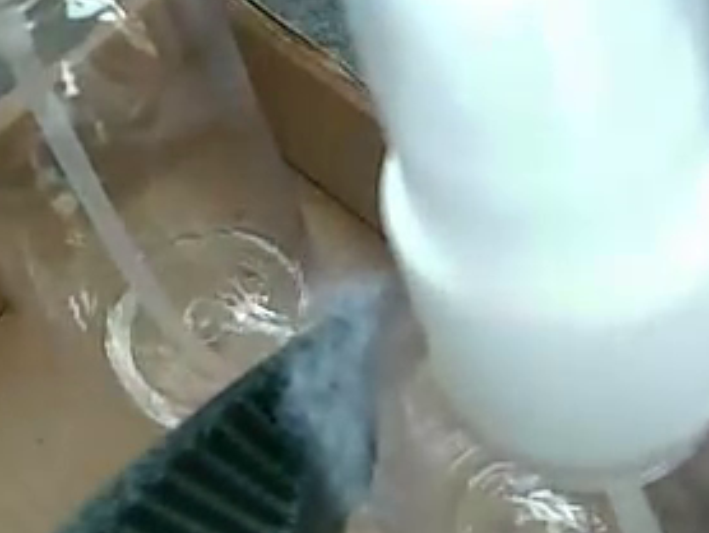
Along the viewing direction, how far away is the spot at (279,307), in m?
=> 0.197
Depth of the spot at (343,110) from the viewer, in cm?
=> 18.0
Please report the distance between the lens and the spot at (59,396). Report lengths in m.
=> 0.202
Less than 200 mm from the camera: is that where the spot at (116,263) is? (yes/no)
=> Yes.
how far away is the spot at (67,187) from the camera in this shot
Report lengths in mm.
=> 133
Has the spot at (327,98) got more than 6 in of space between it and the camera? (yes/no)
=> Yes.
